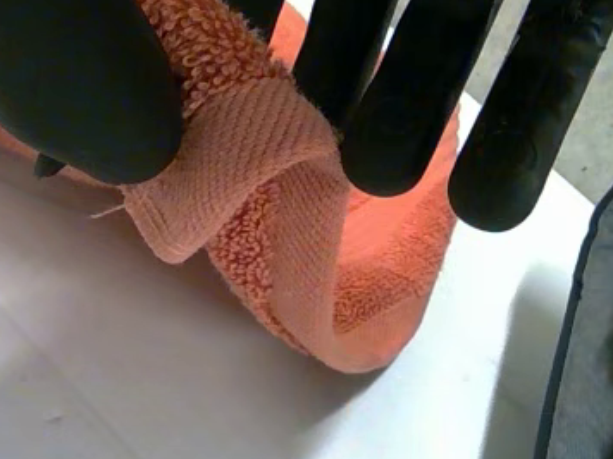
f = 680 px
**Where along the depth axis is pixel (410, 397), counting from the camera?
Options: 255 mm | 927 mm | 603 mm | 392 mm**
255 mm

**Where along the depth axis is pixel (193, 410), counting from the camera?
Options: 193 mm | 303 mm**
193 mm

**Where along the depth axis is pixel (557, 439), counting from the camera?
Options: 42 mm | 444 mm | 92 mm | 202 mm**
202 mm

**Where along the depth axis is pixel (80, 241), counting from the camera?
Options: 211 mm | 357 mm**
211 mm

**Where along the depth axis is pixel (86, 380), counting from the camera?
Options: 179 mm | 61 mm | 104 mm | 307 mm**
179 mm

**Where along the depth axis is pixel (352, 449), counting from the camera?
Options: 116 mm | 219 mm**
219 mm

